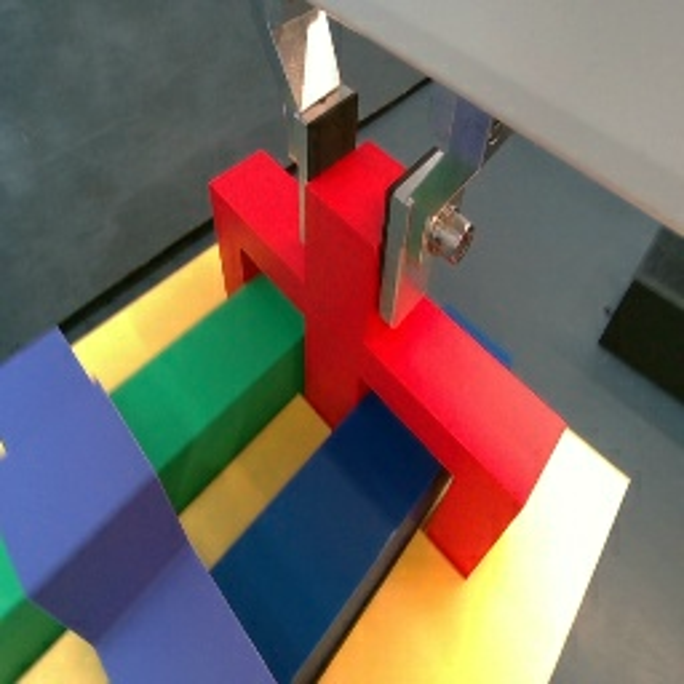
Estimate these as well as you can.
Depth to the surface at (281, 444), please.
Approximately 18.9 centimeters.
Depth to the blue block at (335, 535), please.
Approximately 13.8 centimeters.
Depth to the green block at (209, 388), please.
Approximately 17.0 centimeters.
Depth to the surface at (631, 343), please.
Approximately 28.1 centimeters.
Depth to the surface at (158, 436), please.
Approximately 15.8 centimeters.
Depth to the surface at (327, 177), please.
Approximately 13.7 centimeters.
